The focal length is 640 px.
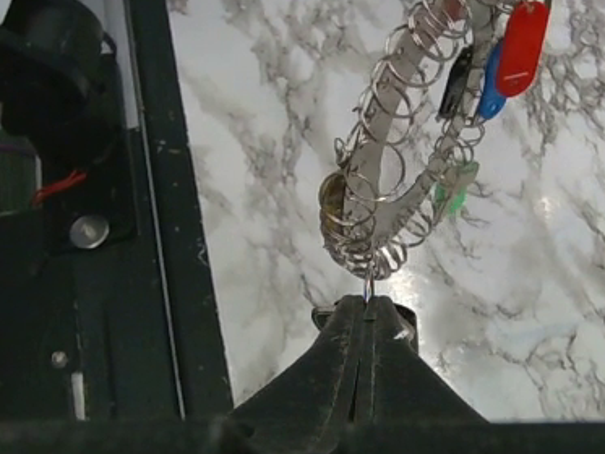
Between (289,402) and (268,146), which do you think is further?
(268,146)

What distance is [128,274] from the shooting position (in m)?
0.51

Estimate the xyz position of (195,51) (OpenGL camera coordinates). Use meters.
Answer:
(-0.099, 0.165, -0.617)

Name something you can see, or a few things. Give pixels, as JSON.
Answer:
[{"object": "keyring", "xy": [398, 132]}, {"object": "red tag", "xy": [523, 49]}]

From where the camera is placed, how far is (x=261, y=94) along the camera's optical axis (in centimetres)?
58.2

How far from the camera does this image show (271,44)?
0.61 m

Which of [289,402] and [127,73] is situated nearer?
[289,402]

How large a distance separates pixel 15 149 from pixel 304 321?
30.0 cm

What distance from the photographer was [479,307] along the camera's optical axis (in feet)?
1.50

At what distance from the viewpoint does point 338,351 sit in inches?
4.15

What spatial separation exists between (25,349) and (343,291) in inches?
9.17

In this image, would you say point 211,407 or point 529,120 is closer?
point 211,407

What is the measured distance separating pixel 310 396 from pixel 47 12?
43.6 cm

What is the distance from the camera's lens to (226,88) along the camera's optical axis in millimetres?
590

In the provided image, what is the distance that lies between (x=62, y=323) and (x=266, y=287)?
0.15 meters

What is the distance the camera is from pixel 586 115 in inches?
20.71

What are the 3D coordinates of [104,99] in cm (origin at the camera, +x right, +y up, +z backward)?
(-16.6, 10.8, -56.7)

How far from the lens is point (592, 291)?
1.479ft
